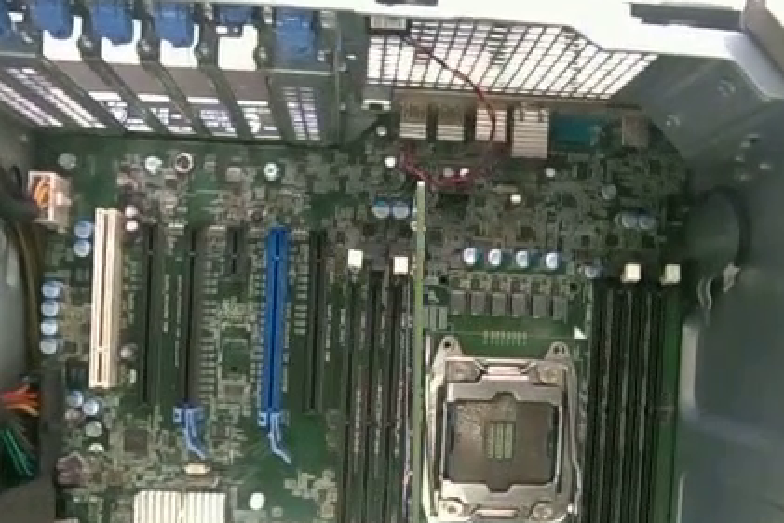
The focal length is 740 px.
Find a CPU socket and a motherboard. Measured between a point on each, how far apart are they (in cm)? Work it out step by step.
CPU socket: pixel (501, 442), depth ≈ 37.1 cm
Motherboard: pixel (336, 358), depth ≈ 36.8 cm
Gap in the image plane ≈ 9.4 cm
Depth gap = 37.1 - 36.8 = 0.3 cm
Distance = √(gap in the image plane² + depth gap²) = √(9.4² + 0.3²) = 9.4 cm
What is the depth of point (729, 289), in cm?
33.6
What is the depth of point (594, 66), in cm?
29.2
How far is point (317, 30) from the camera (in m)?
0.248
